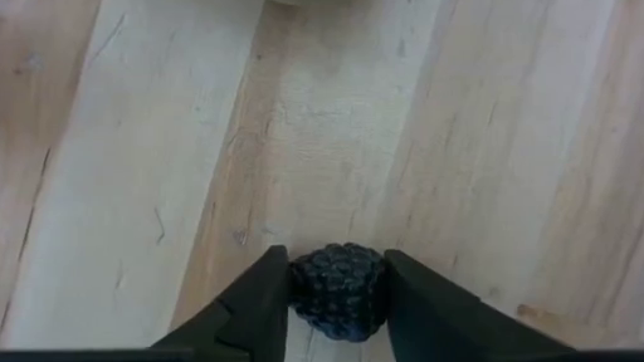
Locate the small bumpy dark berry and estimate the distance from the camera (mm).
Answer: 338,290, 92 millimetres
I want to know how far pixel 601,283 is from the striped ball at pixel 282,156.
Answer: Not found
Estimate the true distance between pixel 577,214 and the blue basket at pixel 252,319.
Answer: Not in this picture
